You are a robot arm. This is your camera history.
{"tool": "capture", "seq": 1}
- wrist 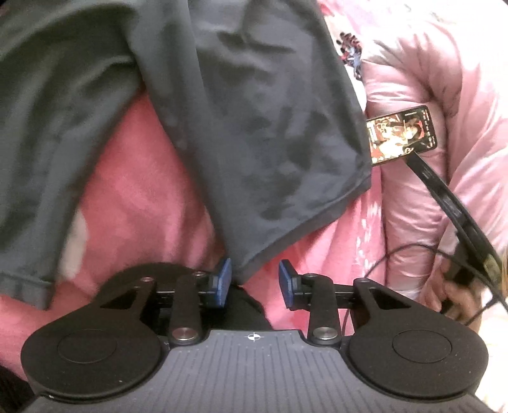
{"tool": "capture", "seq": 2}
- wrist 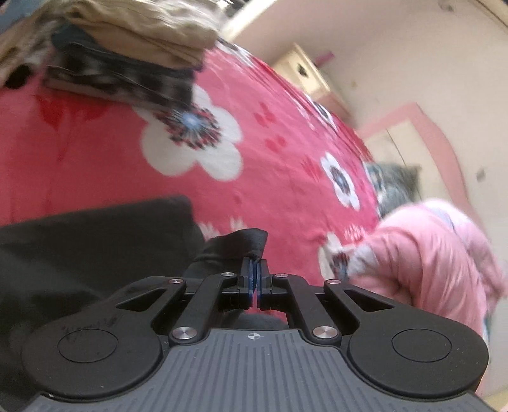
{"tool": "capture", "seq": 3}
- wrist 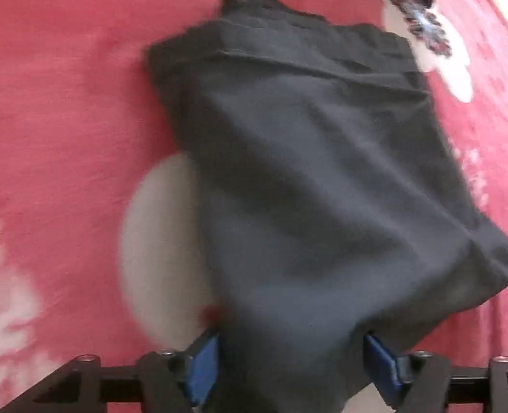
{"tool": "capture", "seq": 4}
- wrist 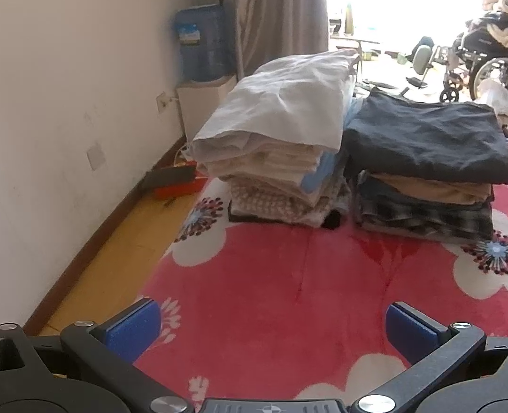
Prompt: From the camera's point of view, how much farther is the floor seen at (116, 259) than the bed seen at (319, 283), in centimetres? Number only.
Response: 76.0

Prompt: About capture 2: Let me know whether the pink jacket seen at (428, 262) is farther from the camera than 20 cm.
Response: Yes

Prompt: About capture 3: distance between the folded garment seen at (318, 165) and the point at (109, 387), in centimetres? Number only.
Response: 13.0

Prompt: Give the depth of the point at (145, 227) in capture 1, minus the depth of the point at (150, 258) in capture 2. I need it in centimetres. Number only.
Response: -7.9

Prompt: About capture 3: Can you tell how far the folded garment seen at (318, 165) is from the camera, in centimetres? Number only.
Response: 17.0

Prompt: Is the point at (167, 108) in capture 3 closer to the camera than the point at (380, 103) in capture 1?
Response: Yes

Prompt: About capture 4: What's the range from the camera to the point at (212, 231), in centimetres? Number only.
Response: 61.8

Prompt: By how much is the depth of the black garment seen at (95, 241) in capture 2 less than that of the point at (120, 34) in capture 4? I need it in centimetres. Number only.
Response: 102.2

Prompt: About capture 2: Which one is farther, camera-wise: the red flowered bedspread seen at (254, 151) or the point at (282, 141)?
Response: point at (282, 141)

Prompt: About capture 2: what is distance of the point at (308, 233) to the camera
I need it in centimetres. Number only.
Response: 49.2

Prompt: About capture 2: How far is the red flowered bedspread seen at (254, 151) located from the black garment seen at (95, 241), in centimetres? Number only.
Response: 35.5

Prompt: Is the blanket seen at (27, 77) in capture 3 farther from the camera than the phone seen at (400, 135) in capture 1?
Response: No

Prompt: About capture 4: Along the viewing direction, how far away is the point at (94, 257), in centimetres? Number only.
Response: 128.6

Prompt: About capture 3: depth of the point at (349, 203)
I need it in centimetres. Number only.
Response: 17.0

